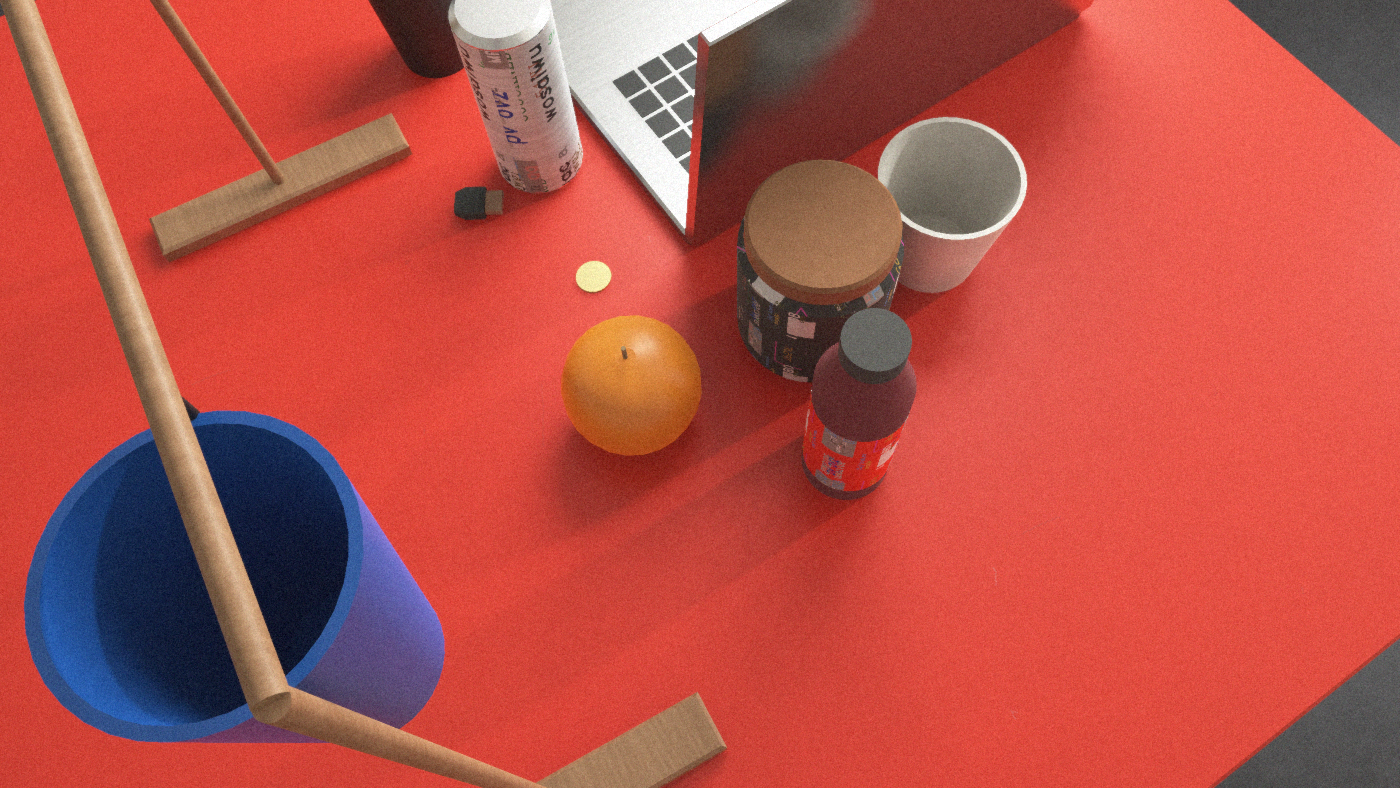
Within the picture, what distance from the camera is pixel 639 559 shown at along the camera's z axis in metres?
0.560

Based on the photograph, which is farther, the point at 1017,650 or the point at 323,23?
the point at 323,23

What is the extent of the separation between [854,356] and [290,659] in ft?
0.813

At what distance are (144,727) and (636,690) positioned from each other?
0.352m

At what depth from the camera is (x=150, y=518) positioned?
238mm

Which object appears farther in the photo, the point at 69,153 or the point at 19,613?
the point at 19,613

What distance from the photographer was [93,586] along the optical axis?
0.743 feet

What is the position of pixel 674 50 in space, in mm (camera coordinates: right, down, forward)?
(-16, -221, 682)

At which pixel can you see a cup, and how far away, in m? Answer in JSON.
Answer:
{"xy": [156, 614], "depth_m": 0.247}

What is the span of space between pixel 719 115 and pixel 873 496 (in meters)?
0.216

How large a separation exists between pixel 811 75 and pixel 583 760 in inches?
13.91

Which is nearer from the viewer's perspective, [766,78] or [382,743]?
[382,743]

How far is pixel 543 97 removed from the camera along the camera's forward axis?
0.579 m

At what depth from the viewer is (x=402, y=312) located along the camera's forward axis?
626 mm

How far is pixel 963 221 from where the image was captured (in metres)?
0.627

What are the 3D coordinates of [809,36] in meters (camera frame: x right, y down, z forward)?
(0.051, -0.166, 0.490)

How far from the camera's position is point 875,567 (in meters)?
0.554

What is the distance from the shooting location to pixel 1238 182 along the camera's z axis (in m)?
0.643

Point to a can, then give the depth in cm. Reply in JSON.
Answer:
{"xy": [520, 89], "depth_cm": 56.5}
